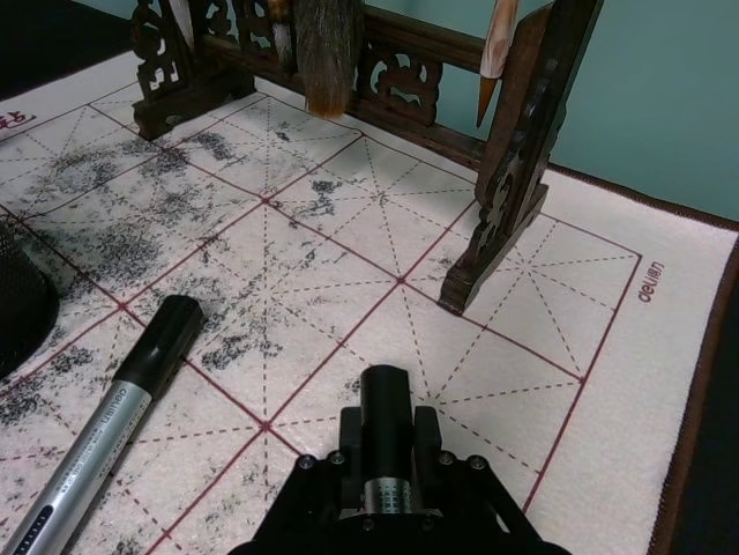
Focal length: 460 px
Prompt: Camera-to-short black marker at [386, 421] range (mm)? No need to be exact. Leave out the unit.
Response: 152

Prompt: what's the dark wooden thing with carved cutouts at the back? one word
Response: rack

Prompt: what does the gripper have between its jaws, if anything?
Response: a marker with a black cap

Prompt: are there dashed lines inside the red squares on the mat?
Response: yes, there are

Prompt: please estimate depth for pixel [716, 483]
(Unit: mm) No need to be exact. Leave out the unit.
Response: 172

